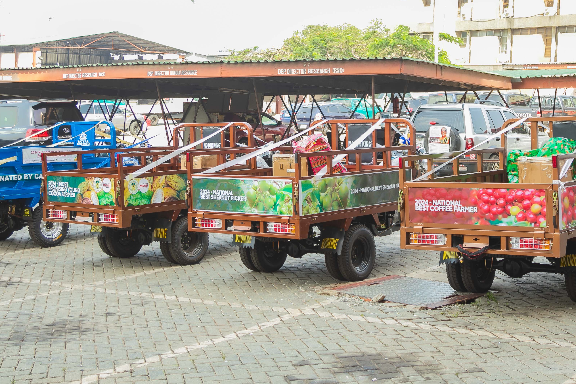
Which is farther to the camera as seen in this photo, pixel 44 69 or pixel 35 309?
pixel 44 69

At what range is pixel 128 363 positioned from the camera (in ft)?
20.2

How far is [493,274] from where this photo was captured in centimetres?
837

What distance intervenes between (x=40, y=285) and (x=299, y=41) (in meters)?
53.9

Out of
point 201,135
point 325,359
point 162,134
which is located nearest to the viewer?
point 325,359

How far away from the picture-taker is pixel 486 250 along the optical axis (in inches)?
280

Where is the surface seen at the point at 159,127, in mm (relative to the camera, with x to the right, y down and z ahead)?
(-6075, -3029, 36623)

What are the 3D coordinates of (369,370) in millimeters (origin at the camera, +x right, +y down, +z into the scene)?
(610, 1332, 5928)

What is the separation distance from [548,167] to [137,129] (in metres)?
24.1

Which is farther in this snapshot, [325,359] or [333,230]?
[333,230]

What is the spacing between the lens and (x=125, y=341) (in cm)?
676

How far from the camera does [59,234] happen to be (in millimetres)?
12152

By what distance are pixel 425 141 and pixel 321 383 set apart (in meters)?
10.2

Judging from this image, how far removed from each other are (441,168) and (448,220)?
818 millimetres

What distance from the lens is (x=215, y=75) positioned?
19918 millimetres

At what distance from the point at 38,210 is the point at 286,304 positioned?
5.41m

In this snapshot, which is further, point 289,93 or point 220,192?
point 289,93

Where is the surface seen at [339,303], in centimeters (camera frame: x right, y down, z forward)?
(52, 113, 804)

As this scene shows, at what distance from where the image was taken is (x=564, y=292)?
8.40m

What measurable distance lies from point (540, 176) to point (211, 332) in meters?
3.38

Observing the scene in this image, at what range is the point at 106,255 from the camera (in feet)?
36.7

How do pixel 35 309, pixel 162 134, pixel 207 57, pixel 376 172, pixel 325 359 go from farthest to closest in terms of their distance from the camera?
pixel 207 57 → pixel 162 134 → pixel 376 172 → pixel 35 309 → pixel 325 359

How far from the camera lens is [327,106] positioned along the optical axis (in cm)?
3885
